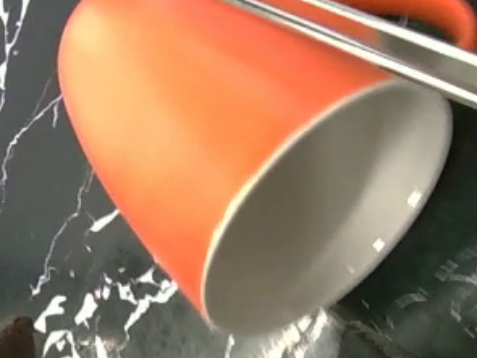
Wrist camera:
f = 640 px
Query: For my lab report, what is the width of the glossy orange mug at <199, 119>, in cm? Reply in plain English.
Result: In reality, the glossy orange mug at <199, 119> is 6.5 centimetres wide.
Query: distance from camera to the glossy orange mug at <199, 119>, in cm? Reply in plain English.
Result: The glossy orange mug at <199, 119> has a depth from the camera of 15.1 centimetres.
Query: What size is the glossy orange mug at <199, 119> along its longest edge, in cm? Reply in plain English.
Result: Taking its longest dimension, the glossy orange mug at <199, 119> measures about 11.1 centimetres.
